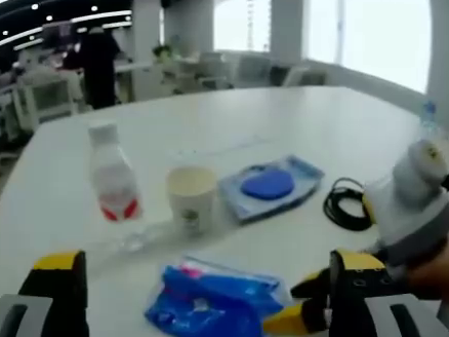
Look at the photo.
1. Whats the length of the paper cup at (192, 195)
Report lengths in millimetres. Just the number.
95
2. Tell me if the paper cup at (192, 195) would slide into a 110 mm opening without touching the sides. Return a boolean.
true
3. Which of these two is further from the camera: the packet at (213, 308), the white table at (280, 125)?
white table
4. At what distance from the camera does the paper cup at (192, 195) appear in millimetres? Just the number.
257
